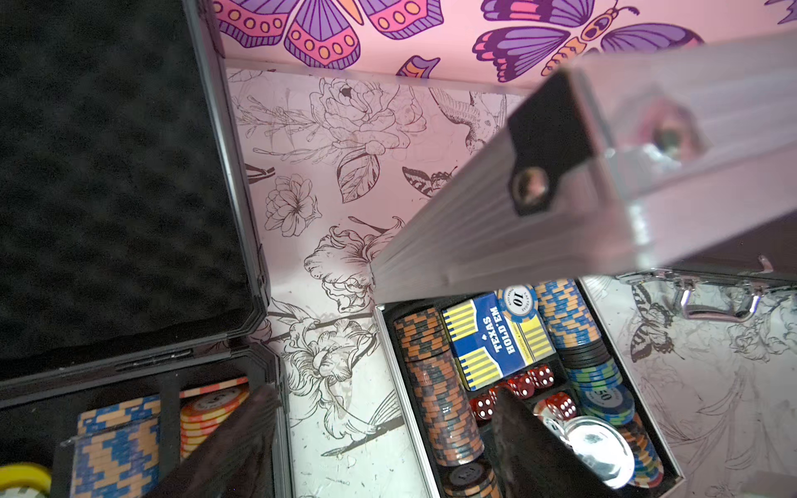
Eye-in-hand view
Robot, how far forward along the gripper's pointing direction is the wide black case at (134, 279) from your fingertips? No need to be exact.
0.09 m.
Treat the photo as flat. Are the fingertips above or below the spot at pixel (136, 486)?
Above.
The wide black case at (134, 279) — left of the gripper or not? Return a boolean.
True
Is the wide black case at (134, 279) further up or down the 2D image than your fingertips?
Up.
